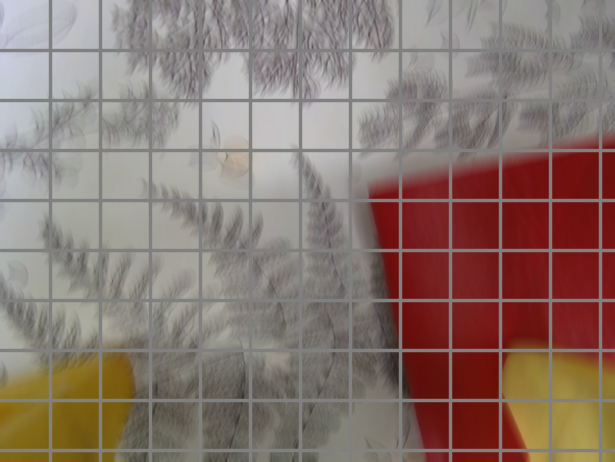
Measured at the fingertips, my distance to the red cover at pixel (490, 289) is 4.8 centimeters.
